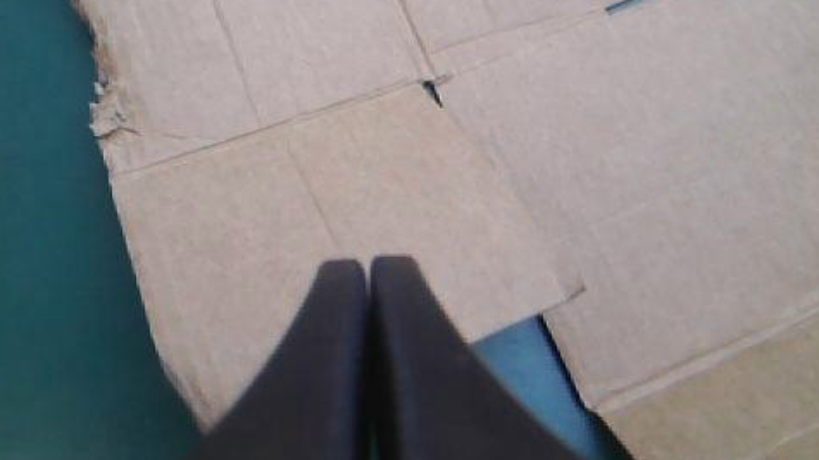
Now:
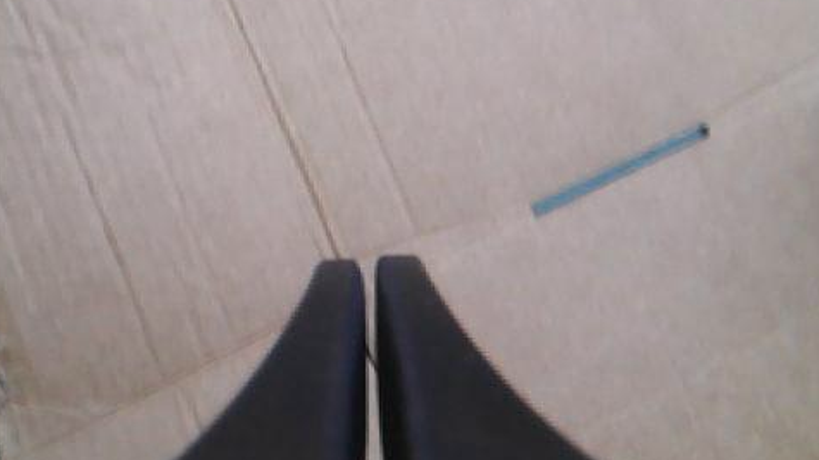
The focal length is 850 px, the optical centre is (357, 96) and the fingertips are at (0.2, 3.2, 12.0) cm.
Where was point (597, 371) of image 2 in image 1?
[674, 142]
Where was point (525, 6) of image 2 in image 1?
out of view
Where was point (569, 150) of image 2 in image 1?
out of view
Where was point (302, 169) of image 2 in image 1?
out of view
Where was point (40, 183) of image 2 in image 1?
out of view
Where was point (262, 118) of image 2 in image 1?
out of view
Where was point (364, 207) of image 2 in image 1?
[446, 5]
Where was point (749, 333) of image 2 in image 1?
out of view
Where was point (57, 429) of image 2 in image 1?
[164, 153]
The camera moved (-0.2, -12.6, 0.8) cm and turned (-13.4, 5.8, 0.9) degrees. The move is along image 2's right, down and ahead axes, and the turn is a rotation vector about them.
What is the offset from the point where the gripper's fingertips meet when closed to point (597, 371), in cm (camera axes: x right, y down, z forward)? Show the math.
Same point in image 1: (674, 142)
Lens distortion: small
Without the rotation = (674, 142) rotated by (13.4, -5.8, -0.9) degrees = (582, -61)
Shift in y = -61 − 371 = -432 px
Pixels from centre = -61 − 96 = -157 px
Depth = (focal length × move down − pixels from centre × move ahead) ÷ shift = (850 × (-12.6) − (-157) × 0.8) ÷ (-432) = (-10710 − (-125.6)) ÷ (-432) = -10584.4 ÷ (-432) = 24.5 cm
Right of the camera = (x − centre x) × depth ÷ focal length = (597 − 357) × 24.5 ÷ 850 = 6.9 cm
Down from the camera = (y − centre y) × depth ÷ focal length = (371 − 96) × 24.5 ÷ 850 = 7.9 cm
Offset = (right, down, depth) − fingertips = (6.9, 7.9, 24.5) − (0.2, 3.2, 12.0) = (6.7, 4.7, 12.5) cm
If I closed now, would that point be between the fingertips? no
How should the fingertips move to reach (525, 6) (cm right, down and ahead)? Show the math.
Same point in image 1: out of view, so can't triangulate
Depth by eye ≈ 26.5 cm
Right of the camera = (x − centre x) × depth ÷ focal length = (525 − 357) × 26.5 ÷ 850 = 5.2 cm
Down from the camera = (y − centre y) × depth ÷ focal length = (6 − 96) × 26.5 ÷ 850 = -2.8 cm
Offset = (right, down, depth) − fingertips = (5.2, -2.8, 26.5) − (0.2, 3.2, 12.0) = (5.0, -6.0, 14.5) cm
If I closed now, would that point be between the fingertips? no
